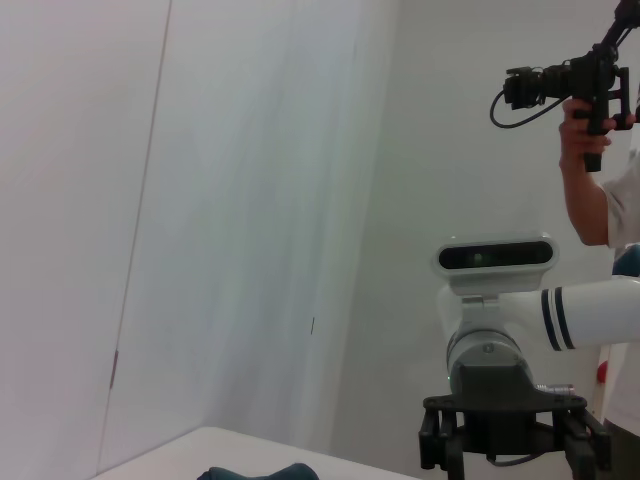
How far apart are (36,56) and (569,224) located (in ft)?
4.090

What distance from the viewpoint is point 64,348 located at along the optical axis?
60.2 centimetres

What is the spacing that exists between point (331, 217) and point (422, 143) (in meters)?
0.397

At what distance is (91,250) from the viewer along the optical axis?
0.617m

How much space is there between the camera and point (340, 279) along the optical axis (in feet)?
4.723

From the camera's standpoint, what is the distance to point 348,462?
0.923 meters

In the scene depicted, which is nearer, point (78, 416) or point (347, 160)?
point (78, 416)

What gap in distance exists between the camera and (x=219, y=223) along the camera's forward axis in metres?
0.850

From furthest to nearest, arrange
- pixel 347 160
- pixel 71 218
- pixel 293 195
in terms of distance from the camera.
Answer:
1. pixel 347 160
2. pixel 293 195
3. pixel 71 218

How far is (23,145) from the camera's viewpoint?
52.2 centimetres

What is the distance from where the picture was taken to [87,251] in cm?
61.1

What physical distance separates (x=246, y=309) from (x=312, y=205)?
29.2 centimetres

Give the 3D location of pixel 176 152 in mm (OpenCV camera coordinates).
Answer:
(-164, -109, 730)

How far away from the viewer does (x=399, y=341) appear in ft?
4.973

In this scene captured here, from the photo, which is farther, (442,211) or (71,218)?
(442,211)

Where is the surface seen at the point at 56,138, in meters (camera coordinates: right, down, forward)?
(-0.232, -0.095, 0.554)

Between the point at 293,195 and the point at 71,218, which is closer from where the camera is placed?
the point at 71,218

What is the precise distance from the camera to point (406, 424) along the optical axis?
58.91 inches

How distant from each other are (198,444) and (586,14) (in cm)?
129.6

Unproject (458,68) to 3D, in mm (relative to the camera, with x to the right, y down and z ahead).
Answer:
(362, -439, 1536)

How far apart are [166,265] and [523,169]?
3.344ft

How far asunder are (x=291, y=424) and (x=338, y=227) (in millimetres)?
435

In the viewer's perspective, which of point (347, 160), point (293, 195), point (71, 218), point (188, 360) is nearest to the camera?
point (71, 218)
